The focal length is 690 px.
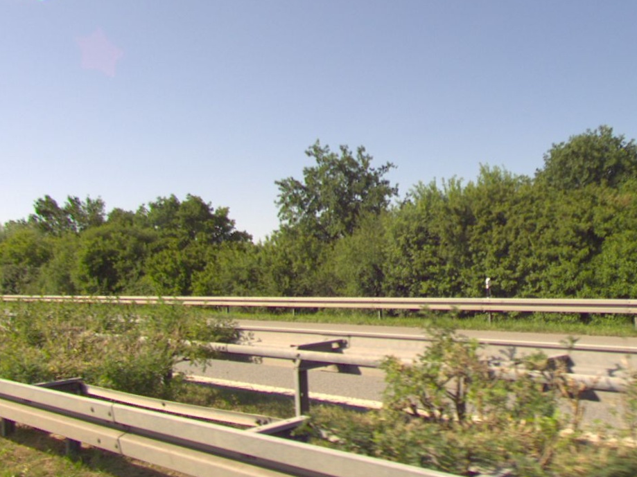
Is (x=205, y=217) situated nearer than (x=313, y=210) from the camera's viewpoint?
No

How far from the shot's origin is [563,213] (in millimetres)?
20032

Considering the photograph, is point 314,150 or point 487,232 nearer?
point 487,232

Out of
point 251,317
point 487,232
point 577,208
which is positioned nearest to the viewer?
point 577,208

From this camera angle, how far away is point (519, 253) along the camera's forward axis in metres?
20.0

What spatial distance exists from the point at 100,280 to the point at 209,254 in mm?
7571

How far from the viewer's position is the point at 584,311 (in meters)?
15.6

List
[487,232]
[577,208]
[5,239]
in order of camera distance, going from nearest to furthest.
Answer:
1. [577,208]
2. [487,232]
3. [5,239]

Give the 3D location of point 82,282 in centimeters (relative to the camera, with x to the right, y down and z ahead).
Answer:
(-1362, 257, 4231)

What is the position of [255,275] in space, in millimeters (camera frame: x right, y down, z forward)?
(-2684, 1604, 30669)

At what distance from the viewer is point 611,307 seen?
15.2m

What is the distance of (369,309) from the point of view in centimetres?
2078

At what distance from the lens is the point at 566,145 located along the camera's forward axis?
36934mm

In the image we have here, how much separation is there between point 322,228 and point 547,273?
29.0 meters

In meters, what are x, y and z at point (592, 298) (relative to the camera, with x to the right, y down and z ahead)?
(7.38, 1.55, 17.86)

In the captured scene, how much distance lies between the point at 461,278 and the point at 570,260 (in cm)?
386

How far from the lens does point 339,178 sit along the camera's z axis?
4879 centimetres

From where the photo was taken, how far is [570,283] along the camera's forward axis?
18.1m

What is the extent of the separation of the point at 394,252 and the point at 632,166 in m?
17.7

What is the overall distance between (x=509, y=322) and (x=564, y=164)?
21.9 m

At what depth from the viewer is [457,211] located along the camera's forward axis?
22.2m

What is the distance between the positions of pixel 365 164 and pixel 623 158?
16.6 m
